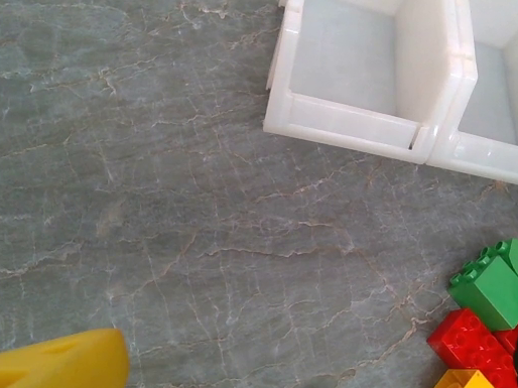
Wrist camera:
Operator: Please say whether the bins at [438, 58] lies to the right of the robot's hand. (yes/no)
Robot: Yes
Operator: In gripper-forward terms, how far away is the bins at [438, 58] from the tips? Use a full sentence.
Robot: Ignoring sideways offset, the bins at [438, 58] are ahead of the fingertips along the tool axis by 8.8 inches.
